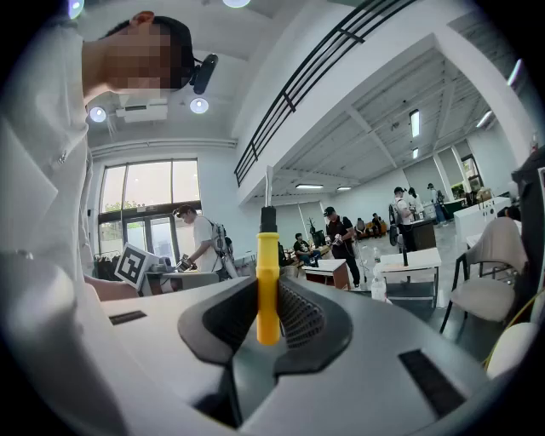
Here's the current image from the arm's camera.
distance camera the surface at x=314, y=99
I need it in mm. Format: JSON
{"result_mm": 1390}
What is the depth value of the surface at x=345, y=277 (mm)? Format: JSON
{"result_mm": 1736}
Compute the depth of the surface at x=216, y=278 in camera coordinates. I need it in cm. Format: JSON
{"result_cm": 21.8}
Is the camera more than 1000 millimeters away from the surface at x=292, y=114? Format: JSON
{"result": true}
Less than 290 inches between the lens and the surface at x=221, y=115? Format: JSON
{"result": true}
